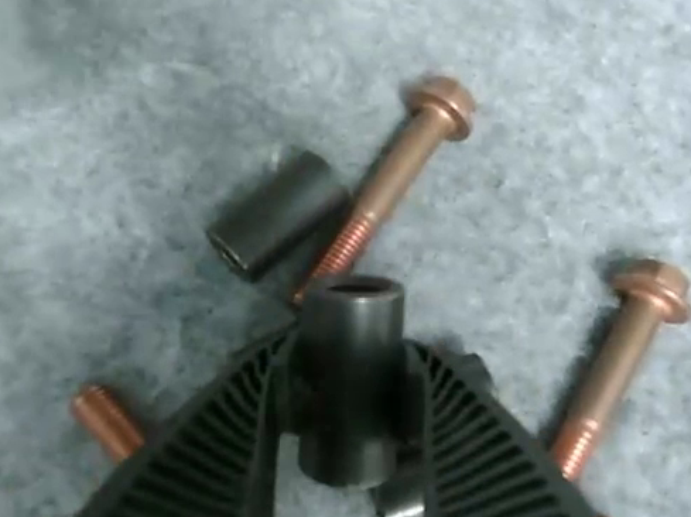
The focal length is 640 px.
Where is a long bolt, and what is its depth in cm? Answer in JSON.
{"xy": [654, 286], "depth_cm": 15.6}
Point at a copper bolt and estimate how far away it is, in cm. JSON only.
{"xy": [98, 413], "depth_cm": 13.9}
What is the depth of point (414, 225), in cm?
16.8
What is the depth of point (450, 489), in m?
0.087
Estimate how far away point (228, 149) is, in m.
0.170
